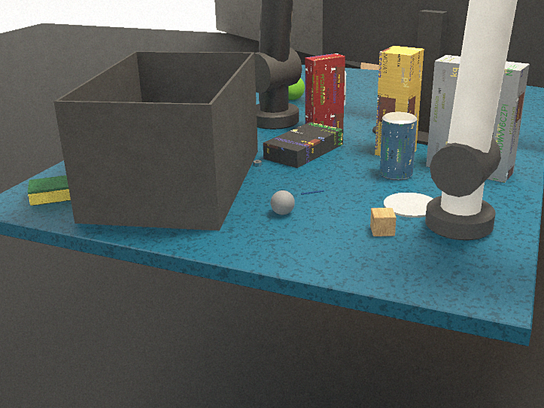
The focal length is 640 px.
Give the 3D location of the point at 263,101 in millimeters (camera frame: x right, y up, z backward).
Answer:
(-20, 252, -1559)

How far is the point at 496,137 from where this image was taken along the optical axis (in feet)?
3.96

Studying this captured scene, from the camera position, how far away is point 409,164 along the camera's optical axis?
4.076 feet

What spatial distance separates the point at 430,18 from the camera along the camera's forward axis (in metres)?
1.38

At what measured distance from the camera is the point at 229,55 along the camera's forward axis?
1330 mm

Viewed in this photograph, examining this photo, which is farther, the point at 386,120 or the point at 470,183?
the point at 386,120

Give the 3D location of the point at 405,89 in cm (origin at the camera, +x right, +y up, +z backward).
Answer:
(26.9, 23.2, -128.5)

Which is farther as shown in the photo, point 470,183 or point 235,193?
point 235,193

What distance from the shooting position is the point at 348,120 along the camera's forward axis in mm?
1607

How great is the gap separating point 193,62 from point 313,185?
37.7 centimetres

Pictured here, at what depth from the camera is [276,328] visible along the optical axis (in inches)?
73.06

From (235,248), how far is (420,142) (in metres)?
0.61

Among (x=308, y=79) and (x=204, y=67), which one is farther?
(x=308, y=79)

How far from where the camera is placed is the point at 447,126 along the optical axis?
1255 millimetres

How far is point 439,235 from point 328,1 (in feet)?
2.48

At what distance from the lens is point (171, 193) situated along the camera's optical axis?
1.06m

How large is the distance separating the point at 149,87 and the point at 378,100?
495 millimetres
